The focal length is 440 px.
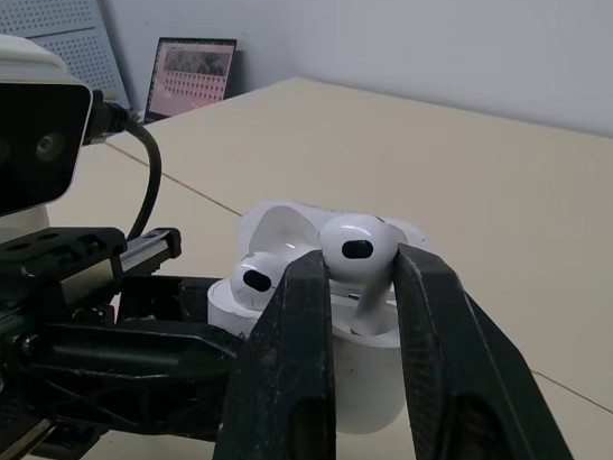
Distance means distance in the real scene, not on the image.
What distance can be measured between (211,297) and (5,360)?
0.155 feet

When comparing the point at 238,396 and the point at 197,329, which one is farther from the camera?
the point at 197,329

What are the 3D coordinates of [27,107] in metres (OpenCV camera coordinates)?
(-0.070, -0.031, 0.109)

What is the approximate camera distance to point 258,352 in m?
0.067

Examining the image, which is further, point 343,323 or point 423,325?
point 343,323

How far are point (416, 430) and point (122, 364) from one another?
0.209 ft

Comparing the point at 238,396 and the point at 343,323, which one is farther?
the point at 343,323

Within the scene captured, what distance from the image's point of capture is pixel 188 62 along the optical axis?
1103 mm

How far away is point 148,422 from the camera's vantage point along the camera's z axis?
9.8cm

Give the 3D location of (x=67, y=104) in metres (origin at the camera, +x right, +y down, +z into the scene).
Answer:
(-0.065, -0.034, 0.119)

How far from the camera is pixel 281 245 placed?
0.387ft

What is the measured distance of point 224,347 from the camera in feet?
0.320

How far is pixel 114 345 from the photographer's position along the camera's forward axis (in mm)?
102

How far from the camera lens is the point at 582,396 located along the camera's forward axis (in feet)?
0.772

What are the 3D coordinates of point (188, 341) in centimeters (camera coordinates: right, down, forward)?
(-2.6, 2.5, 9.9)

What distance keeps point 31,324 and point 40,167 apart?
43 mm

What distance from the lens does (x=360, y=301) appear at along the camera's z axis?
0.097 m

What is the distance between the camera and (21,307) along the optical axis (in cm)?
10.4

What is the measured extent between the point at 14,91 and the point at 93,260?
48 mm

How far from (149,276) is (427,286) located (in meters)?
0.103

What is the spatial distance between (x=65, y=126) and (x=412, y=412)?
0.114 m
